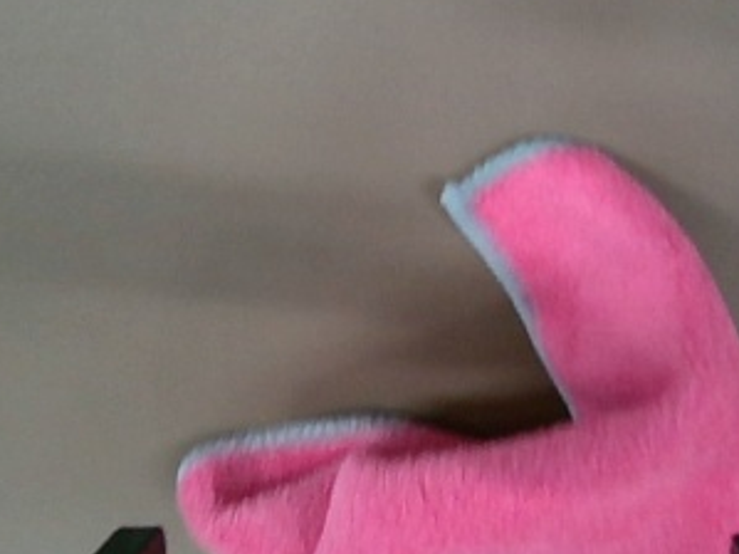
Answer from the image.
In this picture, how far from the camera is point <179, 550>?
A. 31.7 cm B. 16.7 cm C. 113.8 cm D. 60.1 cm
A.

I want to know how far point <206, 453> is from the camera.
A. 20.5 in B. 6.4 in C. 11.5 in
C.

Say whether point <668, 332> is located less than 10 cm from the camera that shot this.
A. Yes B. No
B.

